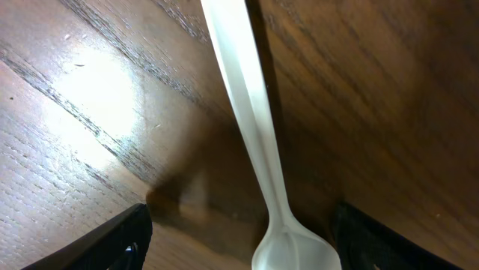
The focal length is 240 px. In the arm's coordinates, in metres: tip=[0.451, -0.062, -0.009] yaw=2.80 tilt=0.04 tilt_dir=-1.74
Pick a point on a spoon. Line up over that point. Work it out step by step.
Spoon: at (292, 248)
Going straight down, the gripper lands at: (236, 214)
Gap right in the picture ~ 0.022 m
Gap up in the picture ~ -0.015 m
Picture right, in the arm's axes = (cos(yaw), sin(yaw)) = (cos(2.80), sin(2.80)) = (-0.942, 0.335)
Picture up, in the arm's axes = (-sin(yaw), cos(yaw)) = (-0.335, -0.942)
Move = gap right * picture right + gap up * picture up = 0.022 * (-0.942, 0.335) + (-0.015) * (-0.335, -0.942) = (-0.016, 0.021) m
Target = tip + move = (0.451, -0.062) + (-0.016, 0.021) = (0.435, -0.041) m
Length of the move = sqrt((-0.016)**2 + 0.021**2) = 0.026 m
Lined up before moving (within 0.02 m)? 0.026 >= 0.02, so no
